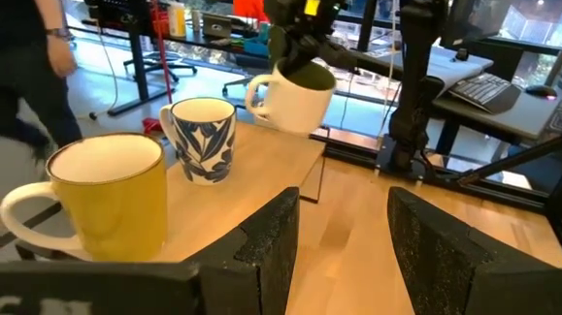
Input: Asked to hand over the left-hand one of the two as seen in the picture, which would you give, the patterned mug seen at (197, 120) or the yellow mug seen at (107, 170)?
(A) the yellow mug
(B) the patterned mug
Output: A
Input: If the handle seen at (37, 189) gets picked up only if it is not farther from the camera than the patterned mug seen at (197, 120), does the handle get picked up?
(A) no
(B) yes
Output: B
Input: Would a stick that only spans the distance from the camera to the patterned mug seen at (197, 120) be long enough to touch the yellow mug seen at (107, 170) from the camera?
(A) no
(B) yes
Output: B
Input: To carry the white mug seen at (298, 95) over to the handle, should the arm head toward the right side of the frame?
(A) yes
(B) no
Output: B
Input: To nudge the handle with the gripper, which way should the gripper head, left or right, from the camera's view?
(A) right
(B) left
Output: B
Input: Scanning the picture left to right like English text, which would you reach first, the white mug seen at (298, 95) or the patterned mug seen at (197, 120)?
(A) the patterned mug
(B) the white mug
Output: A
